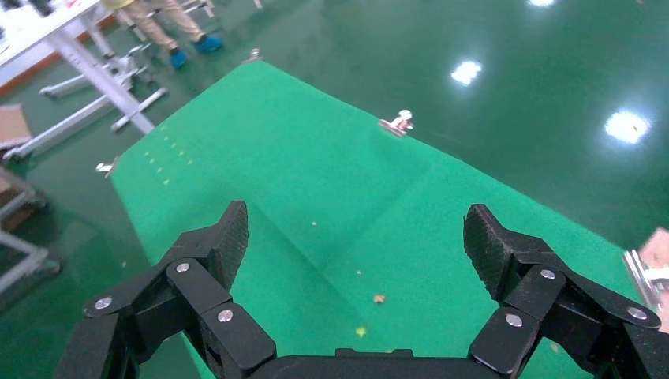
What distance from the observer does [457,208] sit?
0.552m

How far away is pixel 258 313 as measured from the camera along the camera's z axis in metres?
0.572
